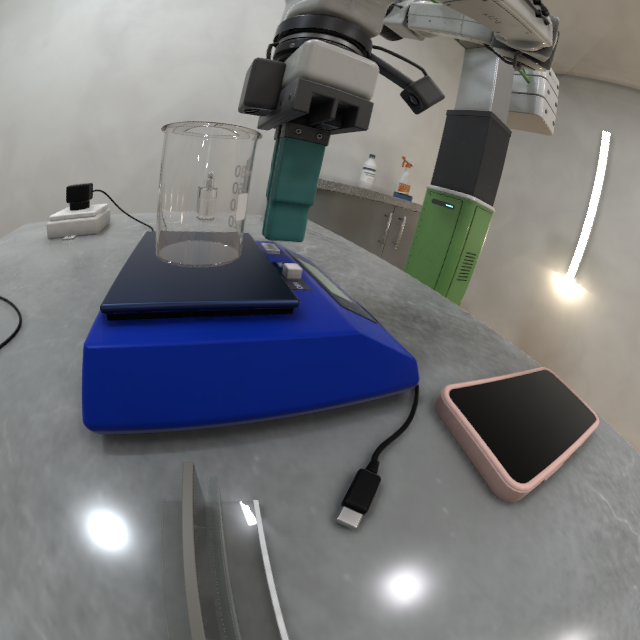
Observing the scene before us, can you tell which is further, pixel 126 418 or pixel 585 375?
pixel 585 375

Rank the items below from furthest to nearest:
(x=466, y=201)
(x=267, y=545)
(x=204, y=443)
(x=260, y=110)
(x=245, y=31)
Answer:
(x=245, y=31), (x=466, y=201), (x=260, y=110), (x=204, y=443), (x=267, y=545)

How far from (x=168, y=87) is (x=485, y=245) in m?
2.506

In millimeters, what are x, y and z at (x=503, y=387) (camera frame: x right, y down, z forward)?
(125, 46, 157)

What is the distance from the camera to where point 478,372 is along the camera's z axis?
7.45 inches

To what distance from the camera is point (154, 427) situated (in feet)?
0.285

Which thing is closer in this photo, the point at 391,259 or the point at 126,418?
the point at 126,418

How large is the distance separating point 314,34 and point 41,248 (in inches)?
15.81

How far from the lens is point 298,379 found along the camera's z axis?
11.0 centimetres

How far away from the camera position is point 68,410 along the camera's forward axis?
0.086 m

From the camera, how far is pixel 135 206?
109.0cm

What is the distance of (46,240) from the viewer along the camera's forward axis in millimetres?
259

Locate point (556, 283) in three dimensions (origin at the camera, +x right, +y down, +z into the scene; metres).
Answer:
(1.752, -0.270, 1.525)

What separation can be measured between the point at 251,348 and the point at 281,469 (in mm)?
49

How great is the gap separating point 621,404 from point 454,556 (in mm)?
2304

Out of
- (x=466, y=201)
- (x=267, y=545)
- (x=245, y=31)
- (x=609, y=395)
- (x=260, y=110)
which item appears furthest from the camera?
(x=609, y=395)

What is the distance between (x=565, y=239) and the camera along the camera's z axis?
141.0 cm

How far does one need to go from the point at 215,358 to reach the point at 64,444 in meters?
0.082

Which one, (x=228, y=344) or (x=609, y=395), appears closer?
(x=228, y=344)

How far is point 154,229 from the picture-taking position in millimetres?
361

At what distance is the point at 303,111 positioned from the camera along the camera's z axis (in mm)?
118

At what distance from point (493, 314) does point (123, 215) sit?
2479mm

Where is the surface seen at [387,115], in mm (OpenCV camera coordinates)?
(428, -1297, 1397)
